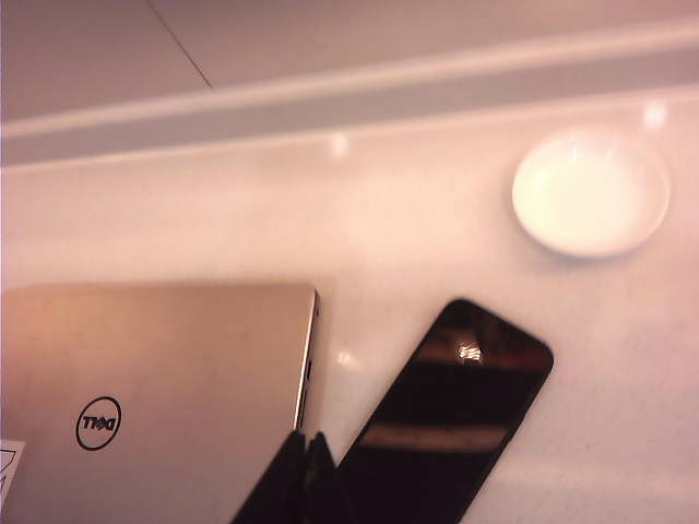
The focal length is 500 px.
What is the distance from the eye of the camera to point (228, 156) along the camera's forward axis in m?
0.50

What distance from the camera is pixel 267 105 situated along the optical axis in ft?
1.49

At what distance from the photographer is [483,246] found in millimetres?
385

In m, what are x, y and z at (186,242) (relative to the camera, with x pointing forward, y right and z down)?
(0.469, -0.160, -0.017)

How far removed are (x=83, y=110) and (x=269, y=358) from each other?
1.120 ft

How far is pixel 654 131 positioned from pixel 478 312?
0.20 meters

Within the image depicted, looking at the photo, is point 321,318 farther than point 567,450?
Yes

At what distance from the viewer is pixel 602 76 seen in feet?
1.27

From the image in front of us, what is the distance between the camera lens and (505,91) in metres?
0.41

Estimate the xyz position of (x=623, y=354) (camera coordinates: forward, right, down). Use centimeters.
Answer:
(32.5, 17.4, 6.1)

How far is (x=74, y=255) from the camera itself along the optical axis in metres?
0.50

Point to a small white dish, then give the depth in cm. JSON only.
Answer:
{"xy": [590, 193], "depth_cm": 37.2}

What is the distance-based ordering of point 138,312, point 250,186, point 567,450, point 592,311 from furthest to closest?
point 250,186 → point 138,312 → point 592,311 → point 567,450

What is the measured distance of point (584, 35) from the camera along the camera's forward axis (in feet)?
1.23

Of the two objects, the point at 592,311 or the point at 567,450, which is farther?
the point at 592,311

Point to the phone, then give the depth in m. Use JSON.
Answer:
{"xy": [453, 419], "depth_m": 0.327}

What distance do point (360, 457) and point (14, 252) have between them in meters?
0.44

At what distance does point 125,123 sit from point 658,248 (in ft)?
1.59

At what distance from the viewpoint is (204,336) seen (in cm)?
39.3
